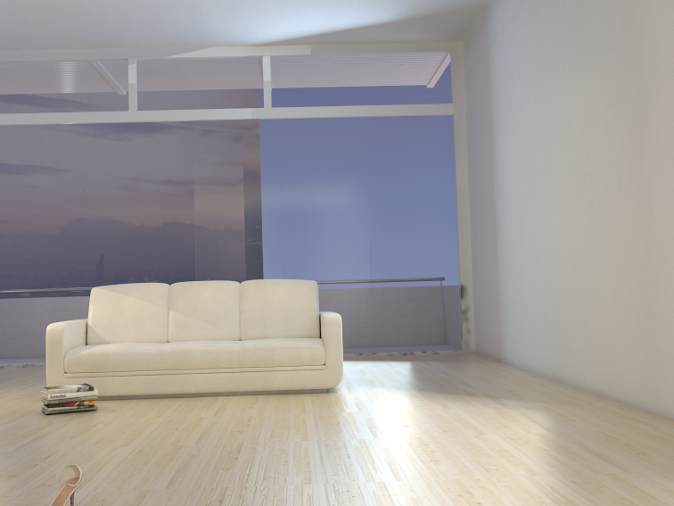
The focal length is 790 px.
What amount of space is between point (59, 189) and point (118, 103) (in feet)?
7.38

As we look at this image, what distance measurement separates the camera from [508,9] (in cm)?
723

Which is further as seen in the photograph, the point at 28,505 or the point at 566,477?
the point at 566,477

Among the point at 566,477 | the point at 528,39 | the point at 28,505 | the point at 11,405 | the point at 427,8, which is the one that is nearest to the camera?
the point at 28,505

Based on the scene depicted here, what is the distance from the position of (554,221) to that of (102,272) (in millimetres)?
9682

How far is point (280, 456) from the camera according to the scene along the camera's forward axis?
359 cm

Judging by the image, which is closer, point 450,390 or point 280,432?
point 280,432

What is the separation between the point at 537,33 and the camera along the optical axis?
21.1ft

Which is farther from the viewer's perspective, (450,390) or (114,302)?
(114,302)

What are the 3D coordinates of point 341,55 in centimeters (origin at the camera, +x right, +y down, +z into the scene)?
(6, -229, 918)

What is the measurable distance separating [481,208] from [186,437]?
515 centimetres

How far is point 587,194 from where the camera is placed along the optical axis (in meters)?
5.43

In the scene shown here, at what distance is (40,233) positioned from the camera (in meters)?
13.1

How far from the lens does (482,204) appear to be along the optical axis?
843 centimetres

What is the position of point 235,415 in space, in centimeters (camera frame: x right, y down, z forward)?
(-62, 100, 484)

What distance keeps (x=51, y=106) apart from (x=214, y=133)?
6156 mm

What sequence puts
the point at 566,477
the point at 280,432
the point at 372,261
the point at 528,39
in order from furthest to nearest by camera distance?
1. the point at 372,261
2. the point at 528,39
3. the point at 280,432
4. the point at 566,477

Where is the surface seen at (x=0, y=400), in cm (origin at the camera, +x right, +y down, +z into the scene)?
(-253, 110, 588)

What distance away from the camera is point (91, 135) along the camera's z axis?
45.5 feet

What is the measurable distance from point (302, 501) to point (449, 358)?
19.0 feet

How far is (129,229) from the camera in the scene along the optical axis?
14278 millimetres

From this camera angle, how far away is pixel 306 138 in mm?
9071

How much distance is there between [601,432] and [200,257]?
5.78m
